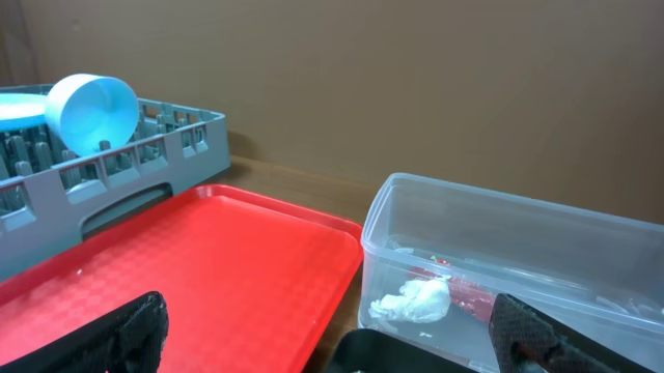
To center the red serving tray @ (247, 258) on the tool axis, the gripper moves 9.9 cm left and 17.5 cm down.
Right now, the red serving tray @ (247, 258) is 32.6 cm from the gripper tips.
